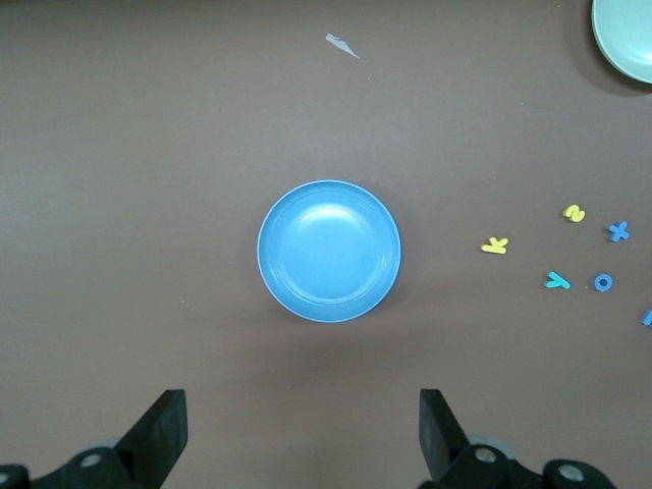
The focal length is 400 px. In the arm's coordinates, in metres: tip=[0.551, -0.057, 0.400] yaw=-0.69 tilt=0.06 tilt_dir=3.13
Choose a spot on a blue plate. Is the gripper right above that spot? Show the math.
Blue plate: pixel (329, 241)
Going straight down, the gripper lands at: (335, 257)
Gap right in the image ≈ -0.008 m
Gap up in the image ≈ 0.022 m
Image right, in the arm's axes = (cos(yaw), sin(yaw)) = (cos(-0.69), sin(-0.69)) = (0.771, -0.637)
Image up, in the arm's axes = (-sin(yaw), cos(yaw)) = (0.637, 0.771)
Move = gap right · image right + gap up · image up = -0.008 · (0.771, -0.637) + 0.022 · (0.637, 0.771) = (0.008, 0.022) m
Goal = tip + move = (0.551, -0.057) + (0.008, 0.022) = (0.559, -0.035) m
Length of the move = √(0.008² + 0.022²) = 0.023 m
Lined up (within 0.02 m)? 0.023 ≥ 0.02, so no
